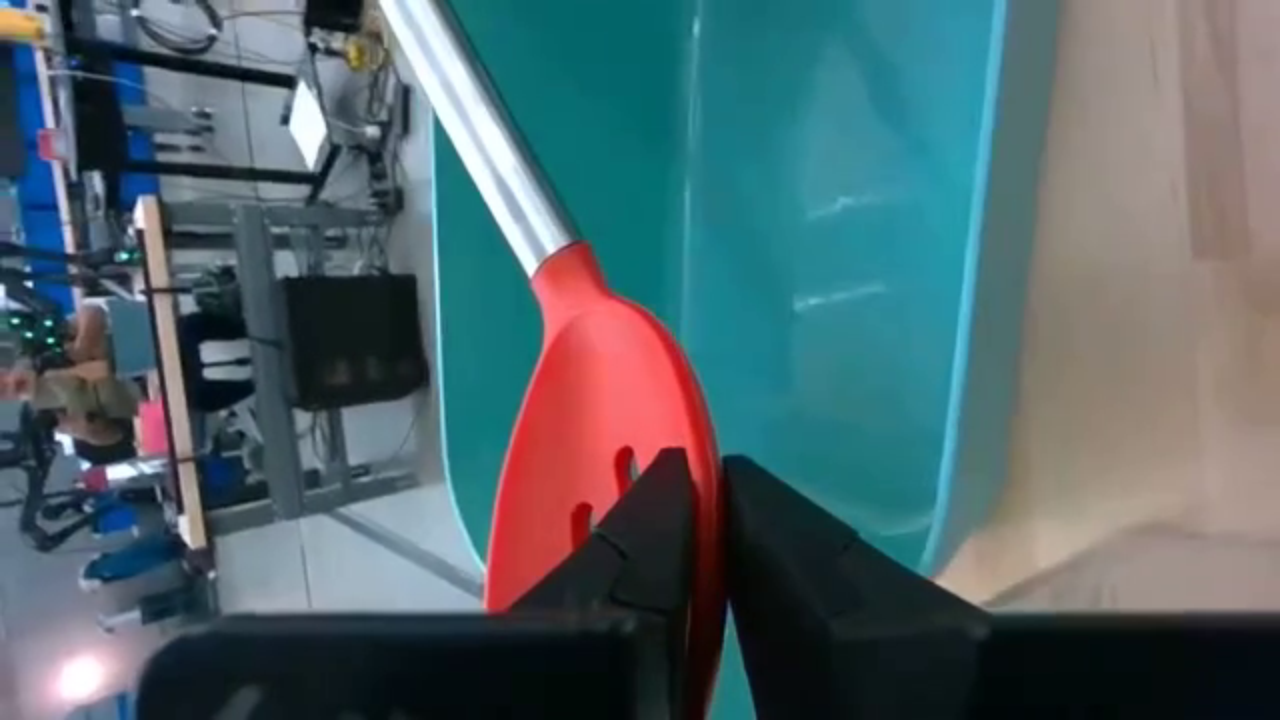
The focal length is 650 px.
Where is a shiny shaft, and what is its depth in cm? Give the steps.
Pixel: (509, 169)
Edge pixels: (452, 140), (504, 111)
Apparent size = √((504 - 452)² + (140 - 111)²) = 60 px
Actual size ≈ 1.4 cm
Depth = focal length × actual size / apparent size = 650 × 1.4 / 60 = 15.2 cm
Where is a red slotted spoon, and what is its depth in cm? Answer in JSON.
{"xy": [615, 407], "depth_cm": 12.5}
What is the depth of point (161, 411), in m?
2.26
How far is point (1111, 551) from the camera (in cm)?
19.9
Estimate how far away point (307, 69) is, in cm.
279.1
